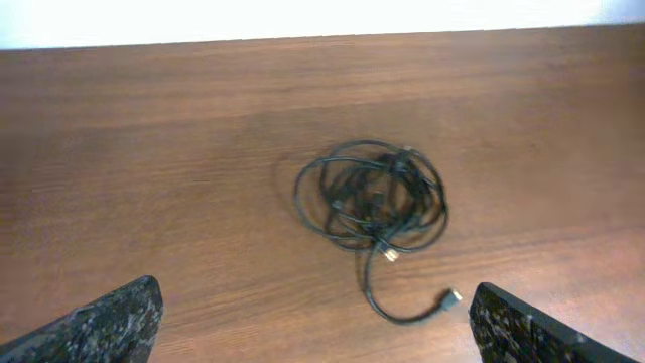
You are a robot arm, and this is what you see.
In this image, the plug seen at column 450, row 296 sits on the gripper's right.
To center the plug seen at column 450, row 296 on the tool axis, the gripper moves 157 millimetres right and 230 millimetres down.
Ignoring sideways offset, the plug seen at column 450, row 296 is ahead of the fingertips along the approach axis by 228 millimetres.
